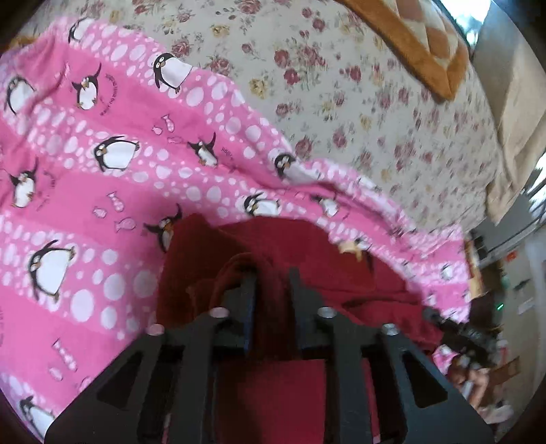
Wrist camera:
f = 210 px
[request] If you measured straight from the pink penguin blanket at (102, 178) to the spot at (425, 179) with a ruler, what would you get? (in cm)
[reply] around 56.1 cm
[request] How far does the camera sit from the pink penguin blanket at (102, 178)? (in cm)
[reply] around 15.7 cm
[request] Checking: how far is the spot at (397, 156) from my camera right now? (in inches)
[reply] around 12.7 in
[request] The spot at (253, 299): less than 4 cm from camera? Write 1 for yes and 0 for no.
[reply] 0
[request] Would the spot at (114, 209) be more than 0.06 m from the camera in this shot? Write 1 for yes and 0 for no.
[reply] 1
